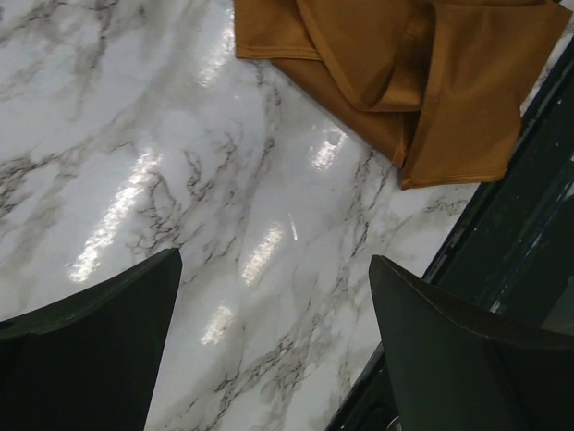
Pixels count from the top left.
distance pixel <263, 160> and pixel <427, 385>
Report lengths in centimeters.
Around 20.3 cm, point to point.
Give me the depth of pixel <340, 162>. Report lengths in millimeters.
279 mm, roughly.
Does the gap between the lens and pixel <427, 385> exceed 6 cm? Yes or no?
yes
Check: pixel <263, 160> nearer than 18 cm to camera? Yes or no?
no
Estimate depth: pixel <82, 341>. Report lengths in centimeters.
The camera is 8.0 cm from pixel <82, 341>.
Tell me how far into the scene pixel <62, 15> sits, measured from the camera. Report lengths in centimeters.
I'd estimate 22.3 cm.
